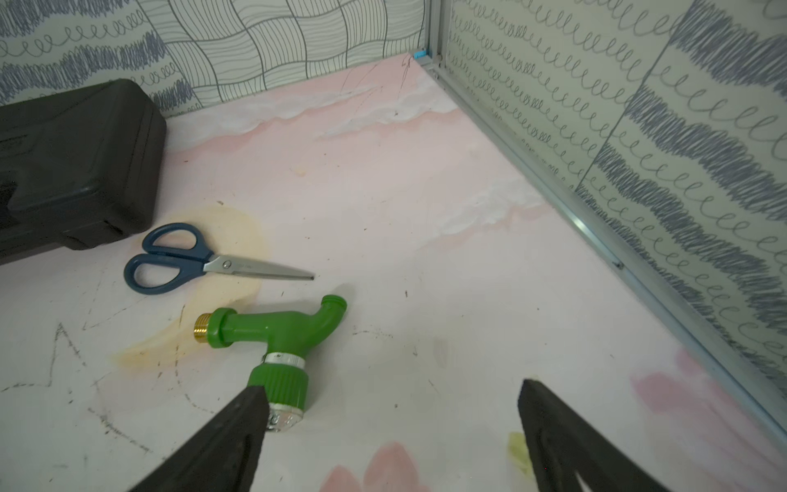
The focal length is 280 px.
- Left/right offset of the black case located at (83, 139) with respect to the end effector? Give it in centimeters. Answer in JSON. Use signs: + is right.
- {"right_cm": -29.4}
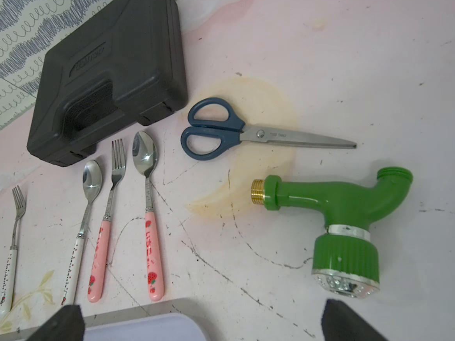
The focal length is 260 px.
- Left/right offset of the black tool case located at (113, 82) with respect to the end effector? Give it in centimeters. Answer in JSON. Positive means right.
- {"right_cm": -10.2}
